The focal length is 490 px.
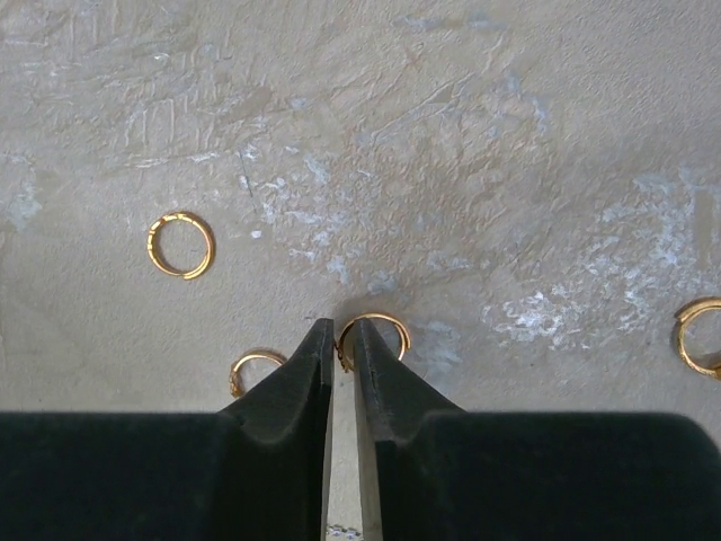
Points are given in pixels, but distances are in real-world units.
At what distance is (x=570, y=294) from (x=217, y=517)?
0.445 feet

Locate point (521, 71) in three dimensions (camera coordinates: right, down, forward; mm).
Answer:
(44, -54, 135)

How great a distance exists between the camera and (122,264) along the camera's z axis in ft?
0.52

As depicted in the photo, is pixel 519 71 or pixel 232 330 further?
pixel 232 330

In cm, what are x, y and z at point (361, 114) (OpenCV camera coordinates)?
(0.0, -4.5, 14.1)

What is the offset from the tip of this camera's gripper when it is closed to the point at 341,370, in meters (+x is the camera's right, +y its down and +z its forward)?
(-0.001, 0.015, 0.010)

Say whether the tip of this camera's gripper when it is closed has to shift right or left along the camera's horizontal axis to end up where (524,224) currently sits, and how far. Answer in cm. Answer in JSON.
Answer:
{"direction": "right", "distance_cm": 5.3}

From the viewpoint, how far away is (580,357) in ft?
0.50

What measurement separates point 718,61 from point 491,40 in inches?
2.33

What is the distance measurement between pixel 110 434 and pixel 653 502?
0.117ft

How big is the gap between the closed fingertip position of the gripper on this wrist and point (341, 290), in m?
0.01

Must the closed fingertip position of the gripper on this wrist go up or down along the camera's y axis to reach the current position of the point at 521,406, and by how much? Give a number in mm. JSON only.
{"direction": "down", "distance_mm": 26}

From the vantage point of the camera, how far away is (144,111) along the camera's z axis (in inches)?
5.71

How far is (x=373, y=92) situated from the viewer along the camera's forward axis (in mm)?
139

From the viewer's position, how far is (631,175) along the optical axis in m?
0.14

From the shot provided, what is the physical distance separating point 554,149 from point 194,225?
10.9 cm

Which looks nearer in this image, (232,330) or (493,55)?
(493,55)

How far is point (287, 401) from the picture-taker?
3.29 inches

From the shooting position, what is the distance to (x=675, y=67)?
0.13 meters

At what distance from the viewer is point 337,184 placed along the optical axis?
0.15 metres

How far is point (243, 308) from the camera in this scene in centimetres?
15.8

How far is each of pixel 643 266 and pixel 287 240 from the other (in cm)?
10.6

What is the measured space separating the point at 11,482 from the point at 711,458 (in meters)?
0.05

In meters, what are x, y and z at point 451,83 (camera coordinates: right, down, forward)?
(0.025, -0.052, 0.137)
